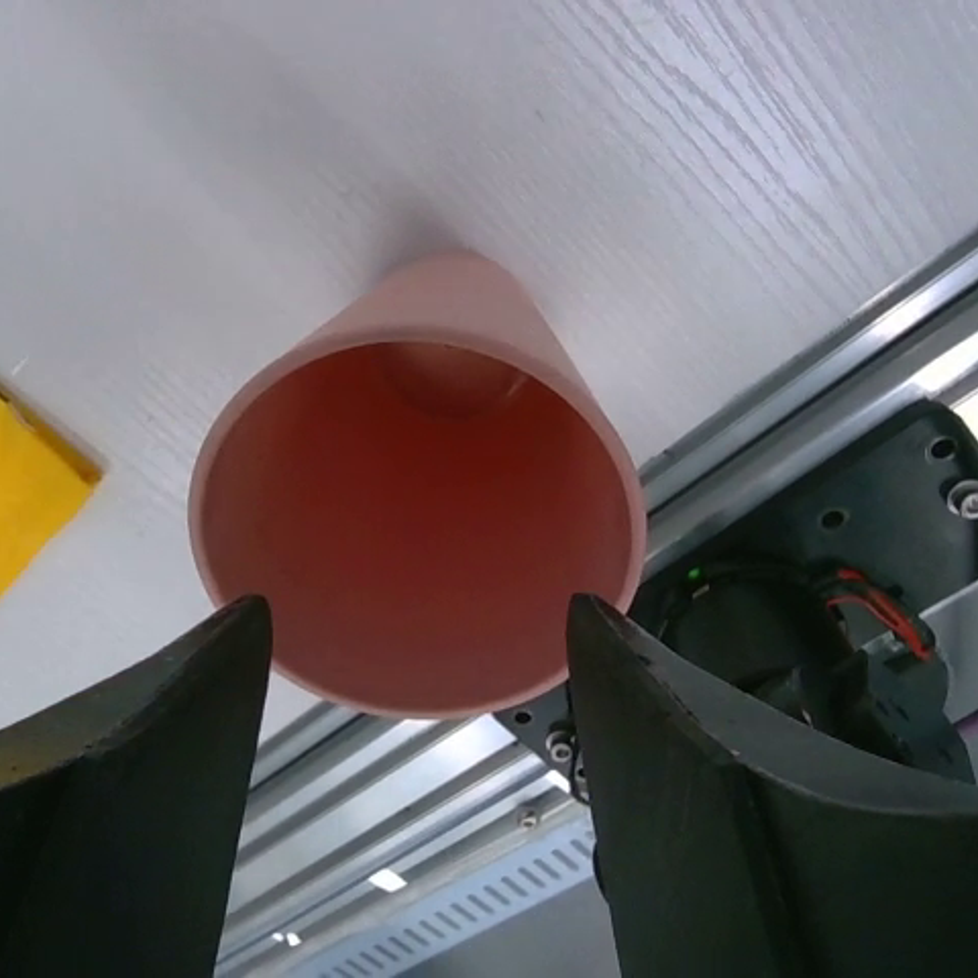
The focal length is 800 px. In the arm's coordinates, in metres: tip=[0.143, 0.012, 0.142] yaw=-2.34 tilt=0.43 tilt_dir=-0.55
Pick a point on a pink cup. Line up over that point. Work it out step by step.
Pink cup: pixel (416, 520)
Spot straight below the gripper: (461, 383)
Gap right in the image ~ -0.008 m
Gap up in the image ~ -0.022 m
Image right, in the arm's axes = (cos(yaw), sin(yaw)) = (cos(-2.34), sin(-2.34)) = (-0.696, -0.718)
Image up, in the arm's axes = (-sin(yaw), cos(yaw)) = (0.718, -0.696)
Move = gap right * image right + gap up * image up = -0.008 * (-0.696, -0.718) + (-0.022) * (0.718, -0.696) = (-0.010, 0.021) m
Target = tip + move = (0.143, 0.012) + (-0.010, 0.021) = (0.133, 0.033) m
Length of the move = sqrt((-0.010)**2 + 0.021**2) = 0.023 m
Lined up before moving (within 0.02 m)? 0.023 >= 0.02, so no
